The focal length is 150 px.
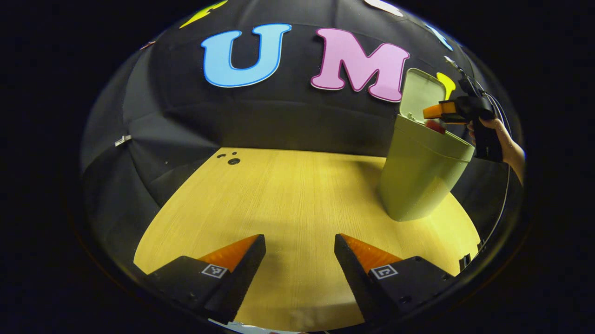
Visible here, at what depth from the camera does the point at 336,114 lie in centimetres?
51.7

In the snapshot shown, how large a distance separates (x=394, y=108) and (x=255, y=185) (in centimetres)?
62.8

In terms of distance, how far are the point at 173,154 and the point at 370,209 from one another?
0.88 meters

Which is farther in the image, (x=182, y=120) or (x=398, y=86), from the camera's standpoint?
(x=182, y=120)

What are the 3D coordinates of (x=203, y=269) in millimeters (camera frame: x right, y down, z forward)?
(-61, 72, 62)

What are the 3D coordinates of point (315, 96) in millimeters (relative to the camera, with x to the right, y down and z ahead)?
(63, -311, 468)

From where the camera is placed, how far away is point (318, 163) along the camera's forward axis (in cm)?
61.8

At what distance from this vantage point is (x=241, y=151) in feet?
2.22

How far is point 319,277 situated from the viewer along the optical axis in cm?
22.3

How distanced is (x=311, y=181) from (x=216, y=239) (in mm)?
356

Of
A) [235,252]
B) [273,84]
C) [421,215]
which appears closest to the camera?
[235,252]

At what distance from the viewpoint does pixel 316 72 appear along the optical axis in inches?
15.68

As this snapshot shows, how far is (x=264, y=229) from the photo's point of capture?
32.6cm

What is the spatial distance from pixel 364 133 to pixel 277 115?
0.37m

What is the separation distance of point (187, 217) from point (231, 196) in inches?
6.23

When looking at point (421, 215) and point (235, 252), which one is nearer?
point (235, 252)

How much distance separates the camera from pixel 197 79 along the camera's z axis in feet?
1.24

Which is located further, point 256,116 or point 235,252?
point 256,116

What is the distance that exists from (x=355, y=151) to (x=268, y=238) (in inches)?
21.80

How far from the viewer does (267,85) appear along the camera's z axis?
0.44 metres

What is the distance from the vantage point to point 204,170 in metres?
0.53

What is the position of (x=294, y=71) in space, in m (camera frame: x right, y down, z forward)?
(-0.013, -0.393, 0.401)

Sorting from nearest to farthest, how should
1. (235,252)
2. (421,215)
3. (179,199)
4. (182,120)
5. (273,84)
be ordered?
(235,252) → (421,215) → (179,199) → (273,84) → (182,120)
